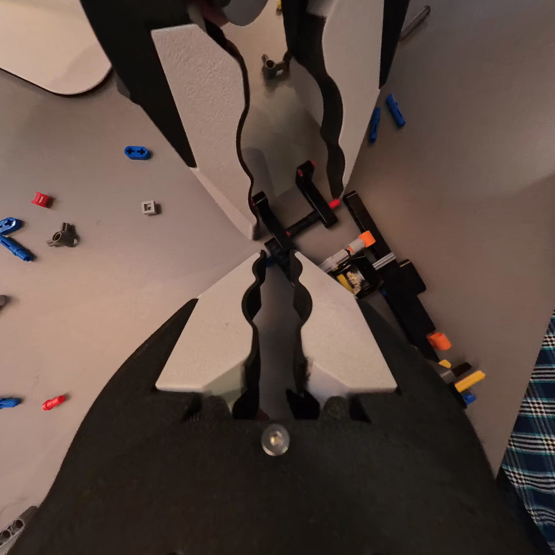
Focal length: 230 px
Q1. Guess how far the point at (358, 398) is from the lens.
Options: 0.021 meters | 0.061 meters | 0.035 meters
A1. 0.061 meters

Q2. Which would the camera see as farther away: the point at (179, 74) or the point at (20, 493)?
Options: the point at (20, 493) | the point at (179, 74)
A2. the point at (20, 493)

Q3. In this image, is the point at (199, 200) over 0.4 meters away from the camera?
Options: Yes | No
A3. No

